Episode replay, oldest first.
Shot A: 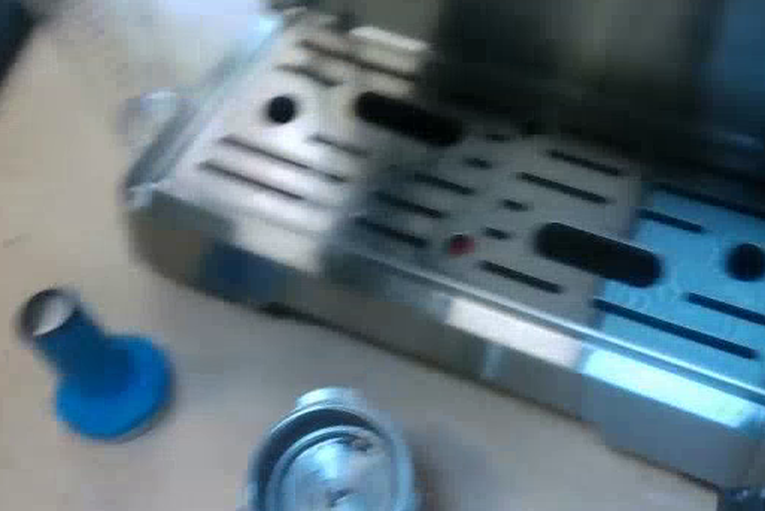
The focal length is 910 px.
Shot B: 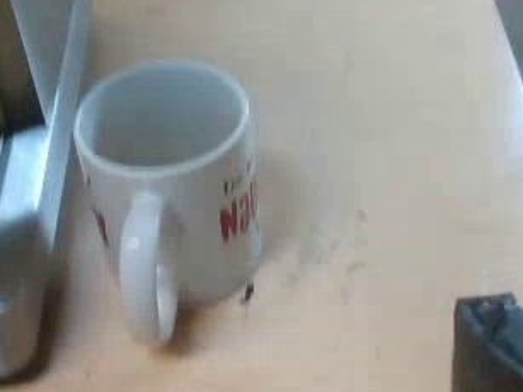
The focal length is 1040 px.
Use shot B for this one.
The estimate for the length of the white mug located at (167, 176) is 0.122 meters.
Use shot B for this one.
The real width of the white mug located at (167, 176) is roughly 0.079 meters.
